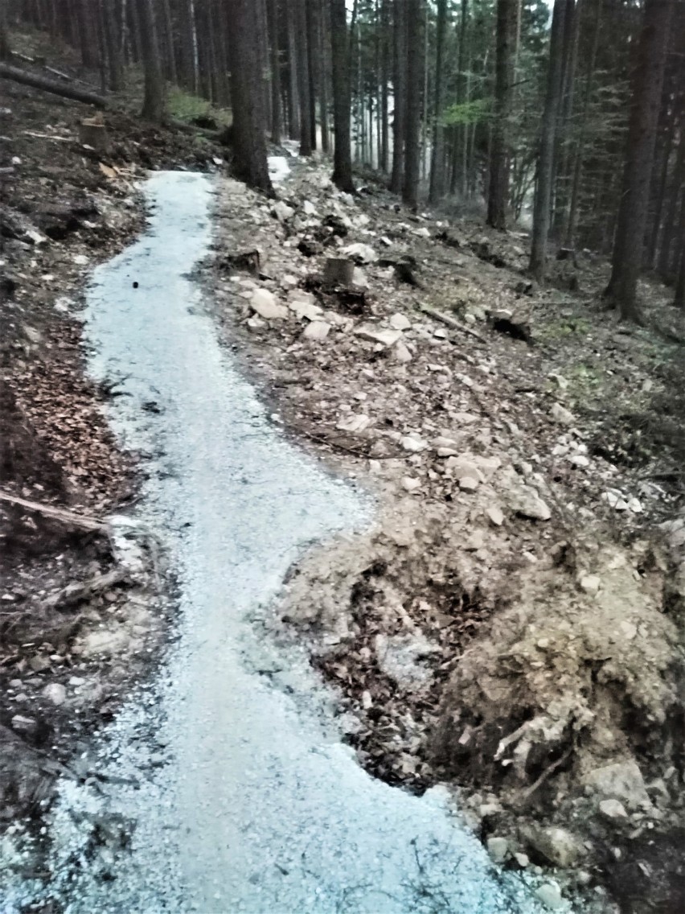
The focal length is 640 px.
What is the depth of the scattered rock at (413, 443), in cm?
628.1
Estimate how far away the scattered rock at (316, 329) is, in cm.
783.6
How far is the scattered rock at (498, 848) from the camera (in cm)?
335.5
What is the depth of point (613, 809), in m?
3.63
